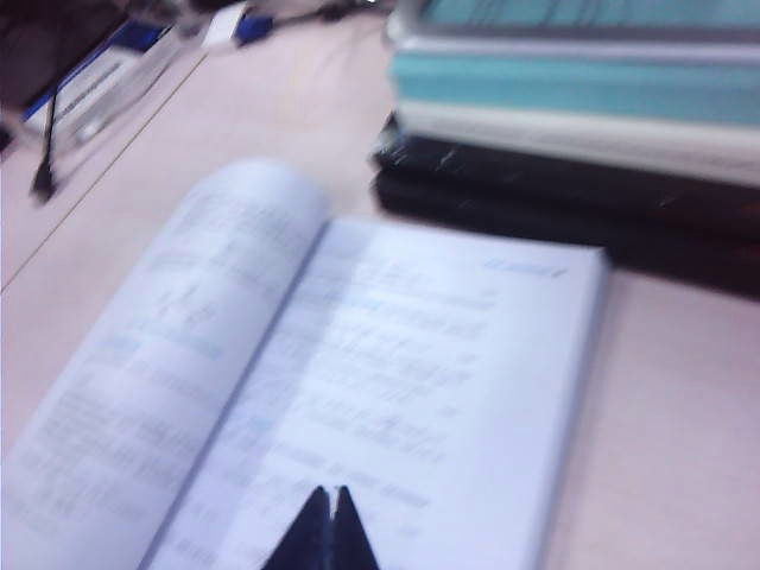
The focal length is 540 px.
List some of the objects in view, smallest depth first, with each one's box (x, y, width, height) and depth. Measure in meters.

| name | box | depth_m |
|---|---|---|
| teal book | [392, 52, 368, 73] | 0.252 |
| black book | [373, 119, 387, 122] | 0.263 |
| white book | [397, 100, 363, 86] | 0.263 |
| black book | [374, 169, 386, 128] | 0.271 |
| open book | [2, 160, 604, 410] | 0.335 |
| black cable | [31, 21, 33, 182] | 0.546 |

